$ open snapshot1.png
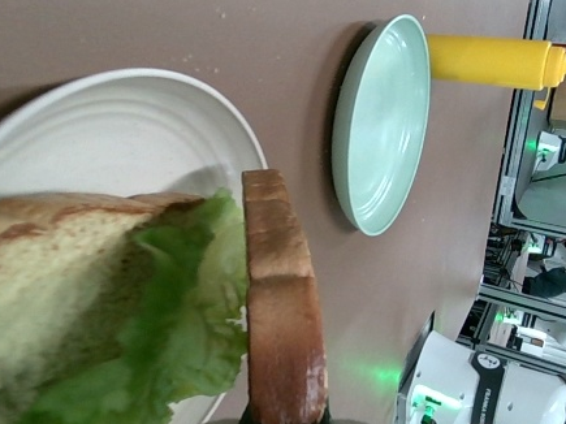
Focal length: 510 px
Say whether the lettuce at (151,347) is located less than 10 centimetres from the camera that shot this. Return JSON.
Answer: {"result": false}
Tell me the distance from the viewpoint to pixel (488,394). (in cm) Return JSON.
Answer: {"result_cm": 80.9}
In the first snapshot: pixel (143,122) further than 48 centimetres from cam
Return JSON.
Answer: {"result": false}
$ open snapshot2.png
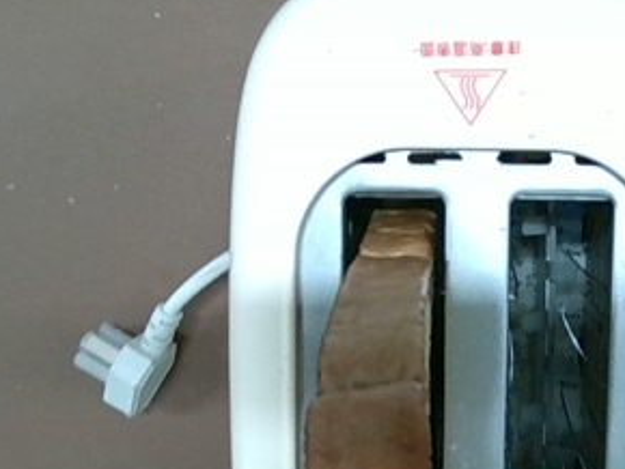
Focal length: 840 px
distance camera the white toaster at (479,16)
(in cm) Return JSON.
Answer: {"result_cm": 19.7}
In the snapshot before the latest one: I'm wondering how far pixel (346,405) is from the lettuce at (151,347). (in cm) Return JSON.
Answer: {"result_cm": 45.4}
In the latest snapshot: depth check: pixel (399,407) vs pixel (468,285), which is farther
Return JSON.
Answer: {"result": "pixel (468,285)"}
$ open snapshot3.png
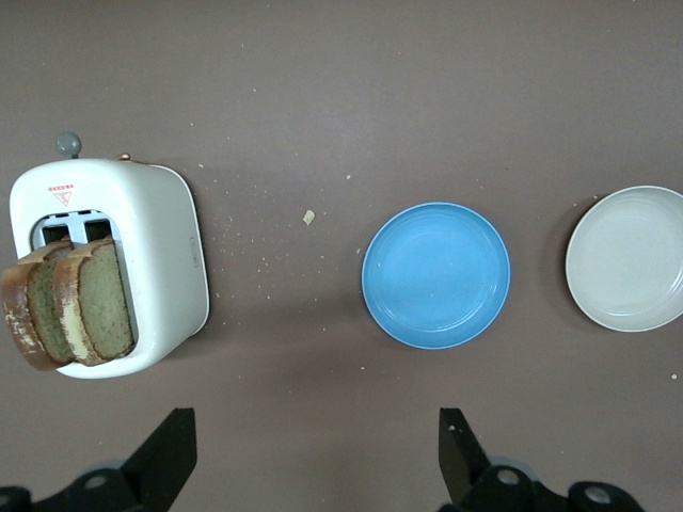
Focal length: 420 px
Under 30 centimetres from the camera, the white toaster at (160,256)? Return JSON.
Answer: {"result": false}
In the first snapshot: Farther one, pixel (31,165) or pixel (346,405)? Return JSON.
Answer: {"result": "pixel (346,405)"}
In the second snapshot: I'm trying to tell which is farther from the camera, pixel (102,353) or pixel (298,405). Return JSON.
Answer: {"result": "pixel (102,353)"}
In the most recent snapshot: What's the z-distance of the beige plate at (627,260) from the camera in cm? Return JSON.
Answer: {"result_cm": 56.6}
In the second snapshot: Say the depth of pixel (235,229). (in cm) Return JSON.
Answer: {"result_cm": 21.7}
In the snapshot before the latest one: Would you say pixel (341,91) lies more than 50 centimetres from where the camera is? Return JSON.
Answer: {"result": false}
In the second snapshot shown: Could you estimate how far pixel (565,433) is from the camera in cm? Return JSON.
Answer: {"result_cm": 21.6}
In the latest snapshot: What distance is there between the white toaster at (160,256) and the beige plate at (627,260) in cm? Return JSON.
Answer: {"result_cm": 60.0}
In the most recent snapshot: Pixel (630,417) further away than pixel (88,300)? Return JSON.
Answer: {"result": true}
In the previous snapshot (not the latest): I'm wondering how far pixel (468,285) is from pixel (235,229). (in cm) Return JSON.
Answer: {"result_cm": 6.1}
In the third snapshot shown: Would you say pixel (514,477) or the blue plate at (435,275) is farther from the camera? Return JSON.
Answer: {"result": "blue plate at (435,275)"}
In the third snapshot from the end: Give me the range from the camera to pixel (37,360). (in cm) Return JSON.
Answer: {"result_cm": 17.1}
